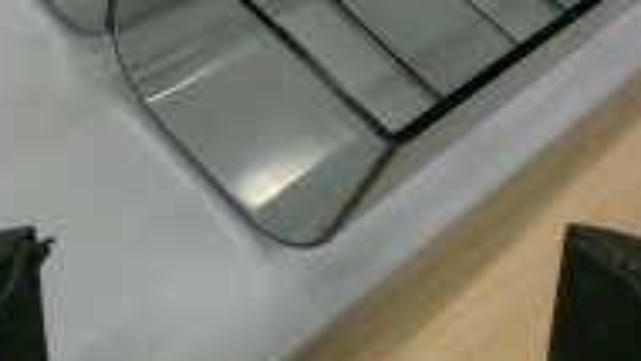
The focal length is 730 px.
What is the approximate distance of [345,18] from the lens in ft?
0.60

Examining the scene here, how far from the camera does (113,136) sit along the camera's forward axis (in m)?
0.14

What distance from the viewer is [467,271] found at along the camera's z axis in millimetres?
180

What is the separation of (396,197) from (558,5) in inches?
3.58

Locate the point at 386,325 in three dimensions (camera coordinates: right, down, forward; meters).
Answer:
(0.014, 0.032, 0.165)

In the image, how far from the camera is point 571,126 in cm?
19.2

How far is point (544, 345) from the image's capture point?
17.7 centimetres

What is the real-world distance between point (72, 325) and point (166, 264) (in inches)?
0.82

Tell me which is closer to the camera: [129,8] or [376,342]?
[129,8]

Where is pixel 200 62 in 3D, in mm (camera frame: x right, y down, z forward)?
(-21, -20, 127)

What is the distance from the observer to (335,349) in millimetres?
157

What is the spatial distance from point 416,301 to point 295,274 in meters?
0.04

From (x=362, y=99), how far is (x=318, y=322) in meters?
0.06

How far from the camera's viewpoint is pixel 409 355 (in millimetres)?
162

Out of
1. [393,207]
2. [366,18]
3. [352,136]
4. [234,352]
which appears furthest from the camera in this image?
[366,18]

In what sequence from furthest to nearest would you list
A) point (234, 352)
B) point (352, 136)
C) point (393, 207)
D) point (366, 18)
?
point (366, 18), point (393, 207), point (234, 352), point (352, 136)

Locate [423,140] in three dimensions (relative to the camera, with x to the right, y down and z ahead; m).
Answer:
(0.016, -0.006, 0.117)

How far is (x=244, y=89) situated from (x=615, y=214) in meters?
0.13

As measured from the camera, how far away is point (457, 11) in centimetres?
19.9

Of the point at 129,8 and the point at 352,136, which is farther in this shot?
the point at 129,8

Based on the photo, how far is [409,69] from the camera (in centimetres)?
18.1

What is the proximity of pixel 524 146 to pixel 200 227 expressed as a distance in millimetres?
85
